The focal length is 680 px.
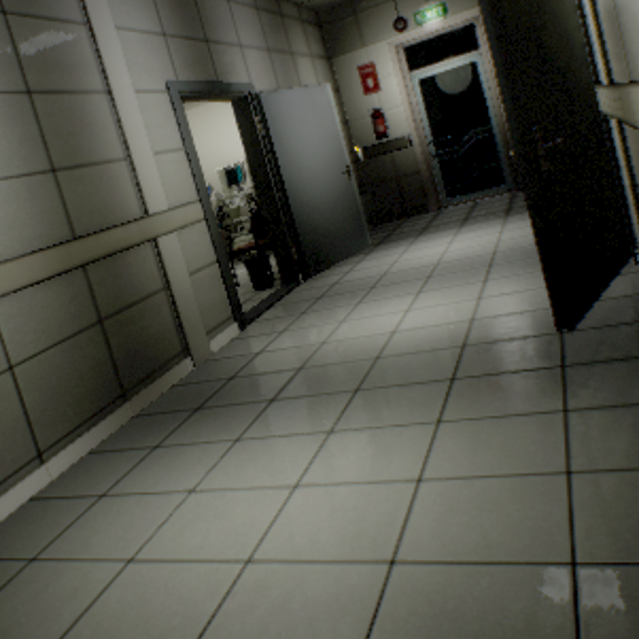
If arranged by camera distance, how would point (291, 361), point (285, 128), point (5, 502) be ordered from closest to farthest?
point (5, 502) → point (291, 361) → point (285, 128)

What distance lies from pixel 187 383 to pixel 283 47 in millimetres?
5155

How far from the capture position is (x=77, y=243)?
12.9 feet

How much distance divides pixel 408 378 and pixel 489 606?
1.84 metres

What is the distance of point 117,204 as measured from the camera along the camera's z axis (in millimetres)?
4463

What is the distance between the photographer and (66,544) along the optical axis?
9.14 ft

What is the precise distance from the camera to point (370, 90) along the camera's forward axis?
32.9 ft

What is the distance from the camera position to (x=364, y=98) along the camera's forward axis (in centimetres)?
1009

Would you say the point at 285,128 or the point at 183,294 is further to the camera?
the point at 285,128

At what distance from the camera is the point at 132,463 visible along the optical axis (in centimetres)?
348

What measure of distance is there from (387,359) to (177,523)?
1768 mm

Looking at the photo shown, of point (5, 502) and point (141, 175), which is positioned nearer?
point (5, 502)

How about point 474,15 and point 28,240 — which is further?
point 474,15

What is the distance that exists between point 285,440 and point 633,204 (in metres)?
2.26

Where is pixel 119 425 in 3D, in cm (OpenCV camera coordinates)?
(-125, 65, 412)

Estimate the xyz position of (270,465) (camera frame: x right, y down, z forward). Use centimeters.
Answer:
(-24, 64, 307)

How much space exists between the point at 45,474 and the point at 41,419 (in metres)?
0.29

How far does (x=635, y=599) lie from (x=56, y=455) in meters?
2.78

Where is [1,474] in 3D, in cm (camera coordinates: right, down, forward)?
(-158, 77, 323)

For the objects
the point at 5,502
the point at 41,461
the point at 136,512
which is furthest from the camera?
the point at 41,461

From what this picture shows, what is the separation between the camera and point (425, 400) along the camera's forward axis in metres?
3.39

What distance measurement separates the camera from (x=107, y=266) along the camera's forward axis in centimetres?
425

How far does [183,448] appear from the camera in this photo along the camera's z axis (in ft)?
11.5
